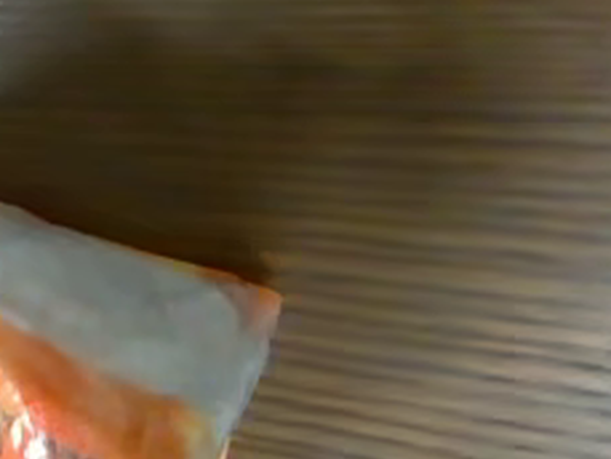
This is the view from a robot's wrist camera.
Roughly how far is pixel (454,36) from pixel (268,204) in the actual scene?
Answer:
It comes to 2.2 centimetres.
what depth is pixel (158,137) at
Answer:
Close to 8.1 centimetres.
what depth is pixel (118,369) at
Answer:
It's roughly 7.0 centimetres from the lens.
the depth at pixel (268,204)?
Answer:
Maybe 8.2 centimetres.
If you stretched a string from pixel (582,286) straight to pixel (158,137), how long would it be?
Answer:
Somewhere around 3.8 centimetres.
